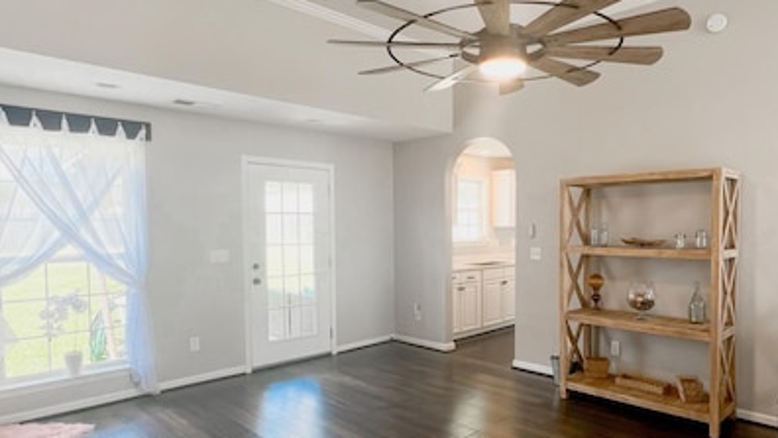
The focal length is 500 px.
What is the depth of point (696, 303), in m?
3.631
